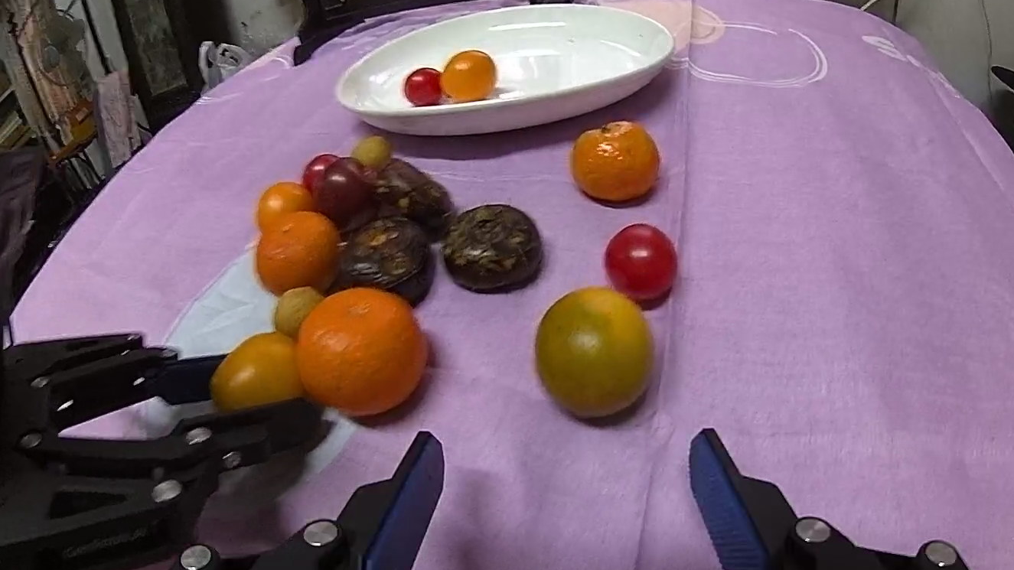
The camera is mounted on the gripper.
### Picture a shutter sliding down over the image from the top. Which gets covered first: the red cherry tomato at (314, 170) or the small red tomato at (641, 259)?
the red cherry tomato

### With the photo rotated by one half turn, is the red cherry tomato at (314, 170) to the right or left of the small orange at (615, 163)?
right

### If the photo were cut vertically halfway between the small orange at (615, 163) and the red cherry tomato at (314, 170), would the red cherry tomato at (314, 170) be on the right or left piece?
left

